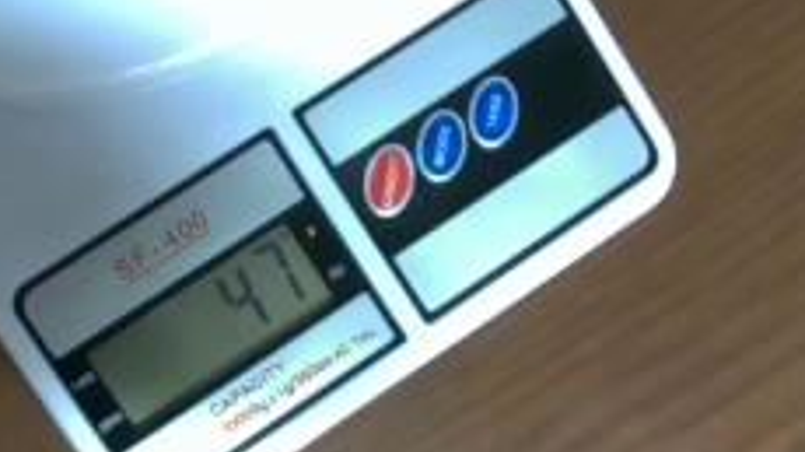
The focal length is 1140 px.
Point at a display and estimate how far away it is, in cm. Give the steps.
Pixel: (246, 303)
Edges: (110, 387), (309, 263)
Apparent size = sqrt((309 - 110)**2 + (387 - 263)**2) = 234 px
True size ~ 5.1 cm
Distance = focal length * true size / apparent size = 1140 * 5.1 / 234 = 24.8 cm
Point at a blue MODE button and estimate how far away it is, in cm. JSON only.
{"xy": [495, 106], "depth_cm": 25.5}
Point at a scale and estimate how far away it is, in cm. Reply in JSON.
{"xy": [260, 124], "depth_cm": 24.8}
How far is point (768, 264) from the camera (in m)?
0.276
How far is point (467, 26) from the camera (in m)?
0.254
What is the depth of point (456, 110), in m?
0.254
